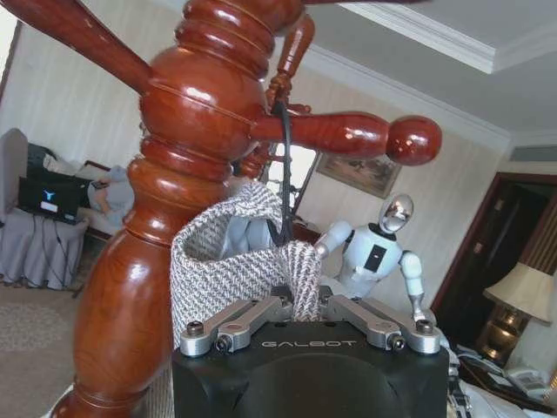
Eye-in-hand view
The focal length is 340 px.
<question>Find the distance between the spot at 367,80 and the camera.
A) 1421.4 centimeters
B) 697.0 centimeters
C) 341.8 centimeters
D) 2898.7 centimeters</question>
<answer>C</answer>
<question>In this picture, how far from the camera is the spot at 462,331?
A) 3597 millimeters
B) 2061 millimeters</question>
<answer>A</answer>
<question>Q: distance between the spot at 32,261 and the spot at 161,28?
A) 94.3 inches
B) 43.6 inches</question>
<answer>A</answer>
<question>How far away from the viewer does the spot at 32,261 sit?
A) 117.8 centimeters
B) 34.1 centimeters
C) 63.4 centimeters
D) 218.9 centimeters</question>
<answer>D</answer>
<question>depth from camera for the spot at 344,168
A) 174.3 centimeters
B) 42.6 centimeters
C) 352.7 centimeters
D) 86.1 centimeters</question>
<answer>C</answer>
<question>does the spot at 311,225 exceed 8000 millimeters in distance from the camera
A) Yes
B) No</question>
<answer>B</answer>
